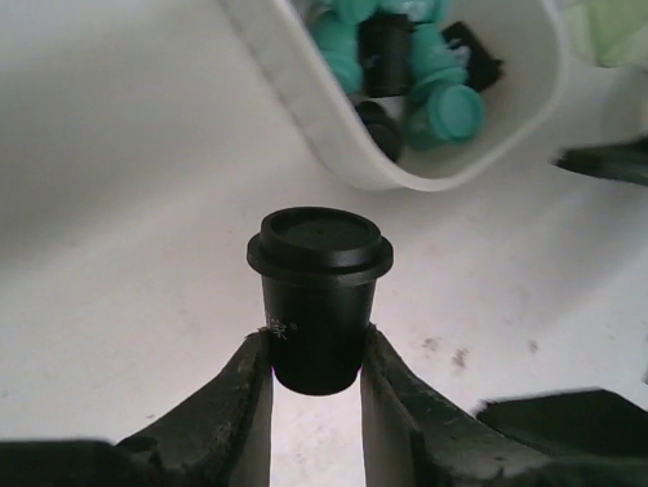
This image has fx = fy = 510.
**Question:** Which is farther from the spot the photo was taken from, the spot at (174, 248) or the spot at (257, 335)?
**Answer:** The spot at (174, 248).

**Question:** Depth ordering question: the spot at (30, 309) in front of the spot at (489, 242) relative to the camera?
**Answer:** Yes.

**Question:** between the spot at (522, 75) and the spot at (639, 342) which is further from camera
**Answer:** The spot at (639, 342).

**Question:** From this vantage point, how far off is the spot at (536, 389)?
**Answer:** 36.6 cm.

